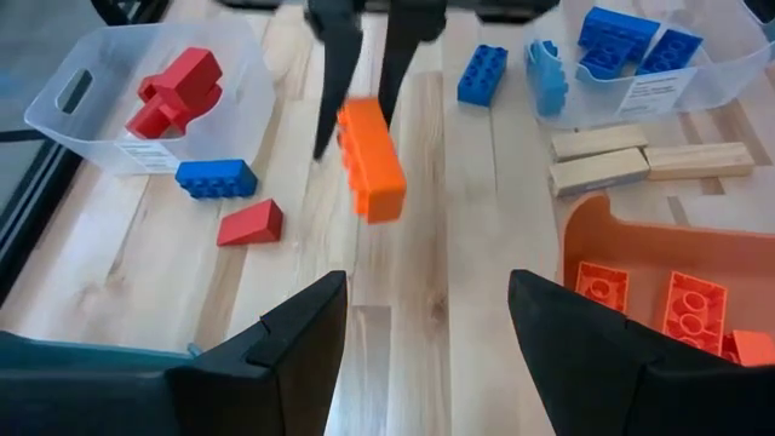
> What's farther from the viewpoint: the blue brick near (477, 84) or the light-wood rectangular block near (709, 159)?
blue brick
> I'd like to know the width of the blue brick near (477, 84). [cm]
3.5
